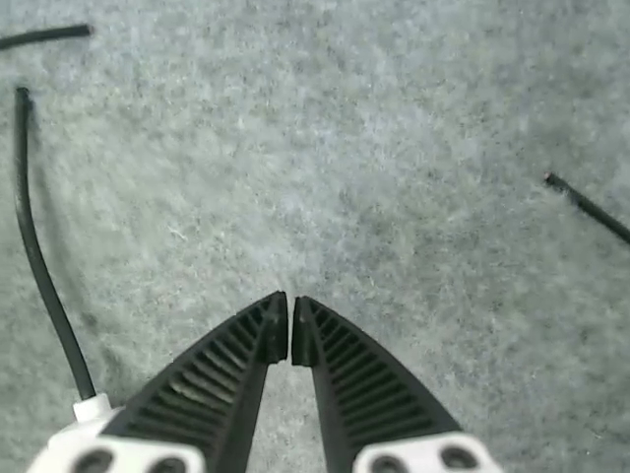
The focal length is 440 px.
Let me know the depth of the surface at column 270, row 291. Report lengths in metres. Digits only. 0.172
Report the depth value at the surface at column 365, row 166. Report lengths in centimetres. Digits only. 17.2
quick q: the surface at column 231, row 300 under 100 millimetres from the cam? No
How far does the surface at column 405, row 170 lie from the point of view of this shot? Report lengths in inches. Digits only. 6.7
